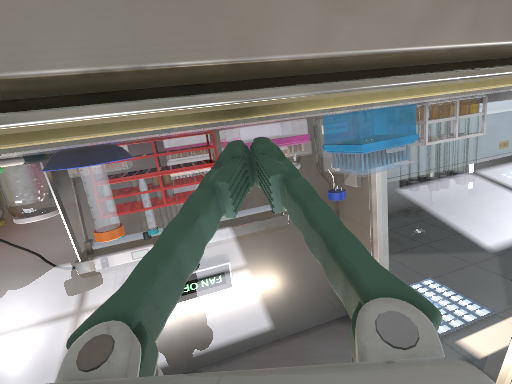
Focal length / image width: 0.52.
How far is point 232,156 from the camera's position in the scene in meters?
0.154

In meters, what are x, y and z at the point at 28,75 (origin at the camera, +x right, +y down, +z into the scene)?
(-0.100, -0.051, 0.121)

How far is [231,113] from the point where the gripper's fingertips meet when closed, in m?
0.039

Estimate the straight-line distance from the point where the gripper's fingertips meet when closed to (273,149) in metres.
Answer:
0.024

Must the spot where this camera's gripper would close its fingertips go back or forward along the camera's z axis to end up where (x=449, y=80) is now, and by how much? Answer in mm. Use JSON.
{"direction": "forward", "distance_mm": 24}

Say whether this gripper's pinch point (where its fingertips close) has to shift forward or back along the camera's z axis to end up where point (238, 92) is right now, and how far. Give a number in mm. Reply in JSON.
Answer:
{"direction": "back", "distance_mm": 20}

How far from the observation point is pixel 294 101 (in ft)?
0.633

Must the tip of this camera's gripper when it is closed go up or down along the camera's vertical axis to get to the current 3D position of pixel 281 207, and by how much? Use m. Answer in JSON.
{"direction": "down", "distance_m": 0.028}

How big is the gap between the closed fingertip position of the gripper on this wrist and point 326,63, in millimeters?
80

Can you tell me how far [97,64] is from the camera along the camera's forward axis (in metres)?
0.126

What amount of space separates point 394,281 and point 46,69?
0.161 m

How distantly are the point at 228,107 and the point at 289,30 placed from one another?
5.4 cm

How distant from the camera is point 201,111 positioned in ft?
0.566

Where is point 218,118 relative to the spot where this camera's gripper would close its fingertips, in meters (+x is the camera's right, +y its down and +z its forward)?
(-0.023, -0.030, 0.011)

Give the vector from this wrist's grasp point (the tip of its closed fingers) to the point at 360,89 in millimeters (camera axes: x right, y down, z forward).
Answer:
(71, -47, 3)

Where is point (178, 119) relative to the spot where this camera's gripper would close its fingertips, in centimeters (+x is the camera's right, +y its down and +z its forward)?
(-4.8, -2.7, 0.3)

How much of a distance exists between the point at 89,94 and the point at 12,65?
43 millimetres

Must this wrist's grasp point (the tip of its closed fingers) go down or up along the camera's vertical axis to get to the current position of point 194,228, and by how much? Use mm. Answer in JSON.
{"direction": "down", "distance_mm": 36}

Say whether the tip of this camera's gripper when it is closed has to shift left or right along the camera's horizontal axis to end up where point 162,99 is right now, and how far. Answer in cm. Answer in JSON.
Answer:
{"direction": "left", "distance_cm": 4.7}

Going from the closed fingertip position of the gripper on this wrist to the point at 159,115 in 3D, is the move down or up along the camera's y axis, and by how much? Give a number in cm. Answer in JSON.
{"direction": "up", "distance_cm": 2.5}
